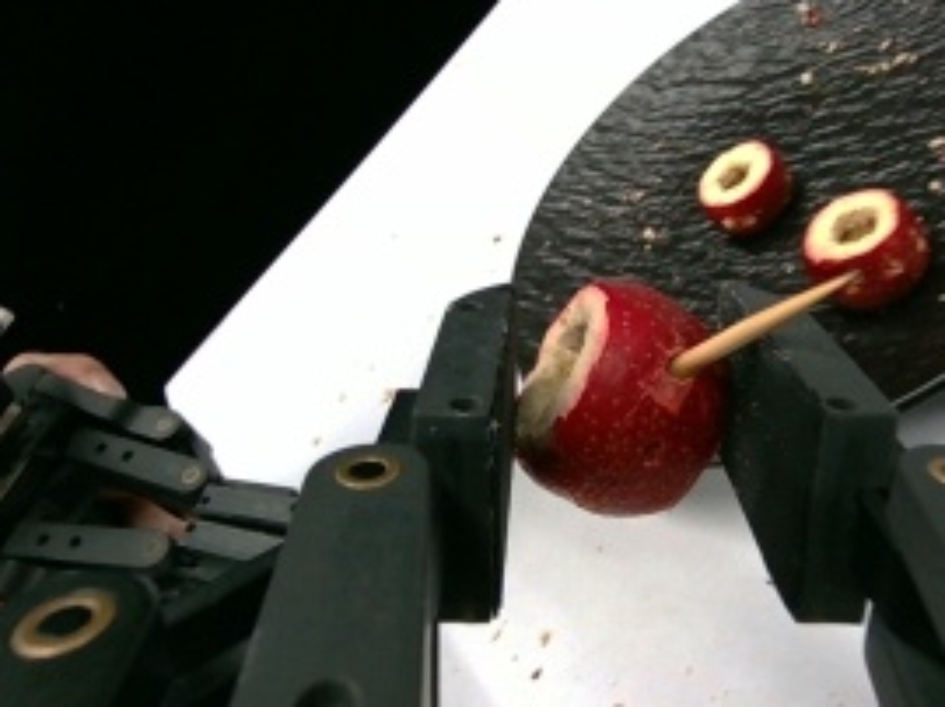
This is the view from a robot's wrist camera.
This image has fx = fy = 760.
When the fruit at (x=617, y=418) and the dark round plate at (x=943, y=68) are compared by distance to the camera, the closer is the fruit.
